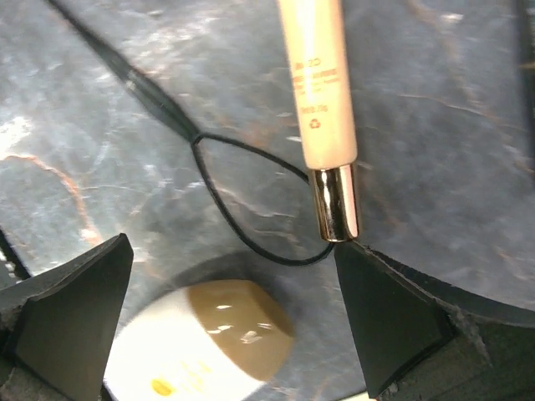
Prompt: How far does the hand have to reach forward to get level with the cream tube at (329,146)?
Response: 12mm

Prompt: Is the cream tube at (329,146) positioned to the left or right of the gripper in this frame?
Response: Right

